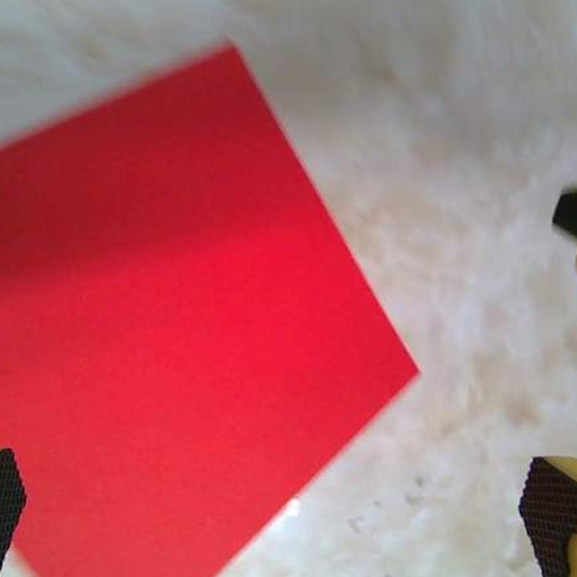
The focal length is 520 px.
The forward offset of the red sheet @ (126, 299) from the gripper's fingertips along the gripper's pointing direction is 113 mm.
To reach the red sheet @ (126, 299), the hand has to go left.
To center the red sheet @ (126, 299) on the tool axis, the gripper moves 58 mm left and 21 mm down.
